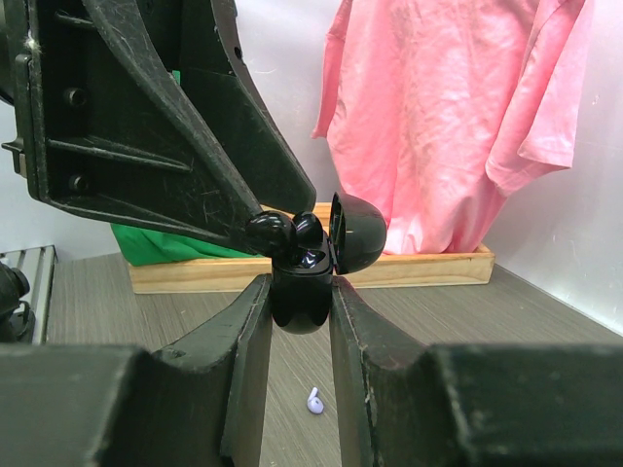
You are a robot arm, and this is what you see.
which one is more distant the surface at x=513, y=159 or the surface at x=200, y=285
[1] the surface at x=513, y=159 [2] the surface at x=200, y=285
2

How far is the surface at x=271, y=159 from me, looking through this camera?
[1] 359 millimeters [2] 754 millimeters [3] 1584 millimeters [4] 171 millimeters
4

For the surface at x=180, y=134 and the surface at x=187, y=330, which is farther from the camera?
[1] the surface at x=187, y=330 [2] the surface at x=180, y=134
1

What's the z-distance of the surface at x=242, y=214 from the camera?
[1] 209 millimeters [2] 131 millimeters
2

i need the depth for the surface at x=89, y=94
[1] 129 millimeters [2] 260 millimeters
1

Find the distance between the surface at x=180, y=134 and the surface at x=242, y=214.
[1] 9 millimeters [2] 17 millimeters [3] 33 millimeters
3

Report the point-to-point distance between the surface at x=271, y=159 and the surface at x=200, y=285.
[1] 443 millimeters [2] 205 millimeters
1

